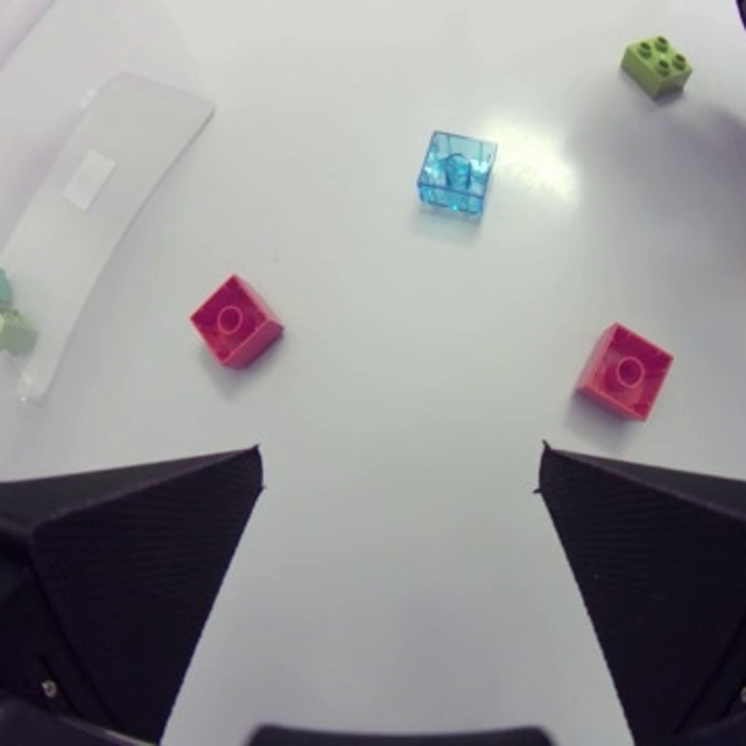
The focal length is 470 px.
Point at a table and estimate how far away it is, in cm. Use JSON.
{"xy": [378, 270], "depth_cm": 22.6}
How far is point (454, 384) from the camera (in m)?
0.212
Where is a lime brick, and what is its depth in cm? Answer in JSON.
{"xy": [657, 67], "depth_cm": 20.6}
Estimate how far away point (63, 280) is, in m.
0.255
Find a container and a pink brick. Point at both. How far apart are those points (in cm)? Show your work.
Container: pixel (139, 127), depth ≈ 26.8 cm
Pink brick: pixel (235, 320), depth ≈ 21.5 cm
Offset across the image ≈ 17.2 cm
Depth offset = 26.8 - 21.5 = 5.3 cm
Straight-line distance = √(offset across the image² + depth offset²) = √(17.2² + 5.3²) = 18.0 cm
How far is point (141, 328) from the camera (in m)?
0.239
